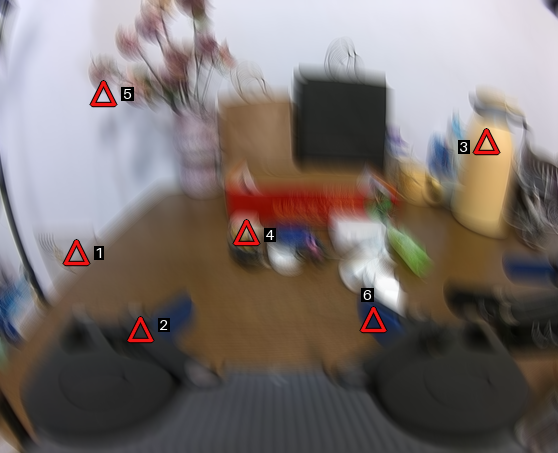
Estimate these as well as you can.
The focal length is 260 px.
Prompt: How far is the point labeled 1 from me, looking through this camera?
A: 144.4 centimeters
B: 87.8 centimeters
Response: B: 87.8 centimeters

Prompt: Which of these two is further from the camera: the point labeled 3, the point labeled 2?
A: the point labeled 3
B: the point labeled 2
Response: A: the point labeled 3

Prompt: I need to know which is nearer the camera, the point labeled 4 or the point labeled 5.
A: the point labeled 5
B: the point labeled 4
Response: B: the point labeled 4

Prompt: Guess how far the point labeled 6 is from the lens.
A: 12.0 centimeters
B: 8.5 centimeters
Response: A: 12.0 centimeters

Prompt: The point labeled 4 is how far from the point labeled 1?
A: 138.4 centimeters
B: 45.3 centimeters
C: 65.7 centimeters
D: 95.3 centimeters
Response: D: 95.3 centimeters

